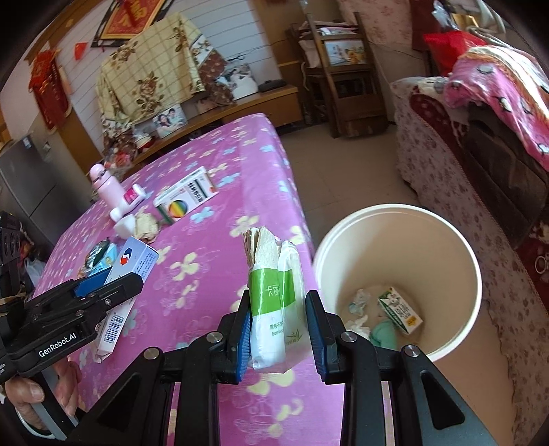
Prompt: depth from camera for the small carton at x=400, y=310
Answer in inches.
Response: Estimated at 15.9 inches.

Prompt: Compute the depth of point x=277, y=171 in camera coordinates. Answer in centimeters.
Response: The depth is 34.7 centimeters.

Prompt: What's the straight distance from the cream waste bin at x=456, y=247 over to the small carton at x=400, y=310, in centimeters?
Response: That's roughly 21.1 centimeters.

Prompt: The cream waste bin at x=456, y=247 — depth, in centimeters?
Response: That's 25.2 centimeters.

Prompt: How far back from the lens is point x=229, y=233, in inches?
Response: Depth: 10.8 inches.

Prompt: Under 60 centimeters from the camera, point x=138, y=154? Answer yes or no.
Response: No

